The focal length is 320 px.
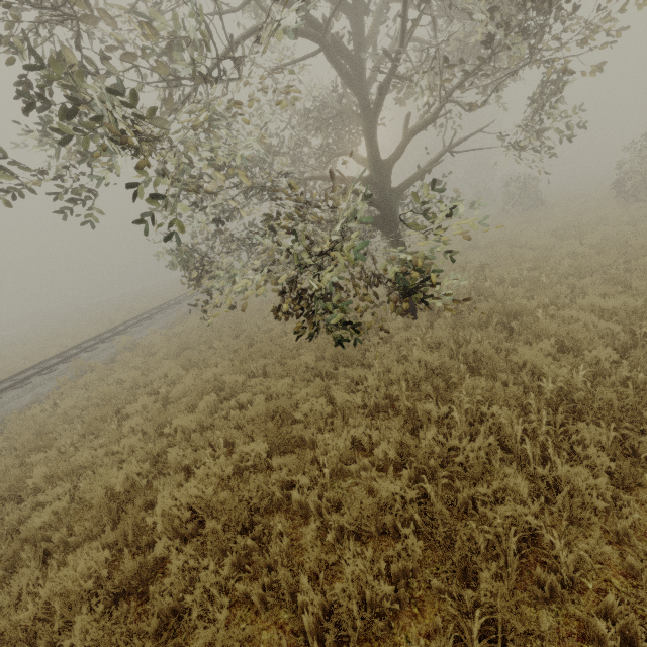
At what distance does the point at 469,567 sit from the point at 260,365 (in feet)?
22.6

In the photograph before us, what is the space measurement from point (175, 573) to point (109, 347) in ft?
47.6

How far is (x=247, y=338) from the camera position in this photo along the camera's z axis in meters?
11.4

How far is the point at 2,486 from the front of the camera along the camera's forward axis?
6.54m

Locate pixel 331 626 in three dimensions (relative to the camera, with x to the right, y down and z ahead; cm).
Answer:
(7, 267, 285)

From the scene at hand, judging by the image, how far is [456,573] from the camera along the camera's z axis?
3.20 m

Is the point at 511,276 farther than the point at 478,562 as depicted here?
Yes

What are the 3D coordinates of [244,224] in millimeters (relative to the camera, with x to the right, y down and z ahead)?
(-2526, -3137, 10297)

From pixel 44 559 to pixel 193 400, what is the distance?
11.8 ft

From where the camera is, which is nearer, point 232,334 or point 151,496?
point 151,496

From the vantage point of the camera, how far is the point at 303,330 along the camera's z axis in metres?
4.89

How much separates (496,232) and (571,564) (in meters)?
19.8

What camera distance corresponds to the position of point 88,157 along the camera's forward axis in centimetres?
469

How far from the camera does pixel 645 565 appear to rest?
9.12 ft

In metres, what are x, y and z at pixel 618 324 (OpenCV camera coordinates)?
(5.99, 0.01, 6.57)

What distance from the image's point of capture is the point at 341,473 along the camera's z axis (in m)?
5.03

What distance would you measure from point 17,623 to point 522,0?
35.6 feet

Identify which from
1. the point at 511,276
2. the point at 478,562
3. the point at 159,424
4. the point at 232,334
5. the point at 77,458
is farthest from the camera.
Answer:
the point at 232,334

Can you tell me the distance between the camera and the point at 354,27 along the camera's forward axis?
7.81 meters

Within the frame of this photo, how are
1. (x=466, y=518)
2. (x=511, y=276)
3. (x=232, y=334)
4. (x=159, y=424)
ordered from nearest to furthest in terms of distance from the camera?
(x=466, y=518), (x=159, y=424), (x=511, y=276), (x=232, y=334)

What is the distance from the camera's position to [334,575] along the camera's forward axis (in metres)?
3.66
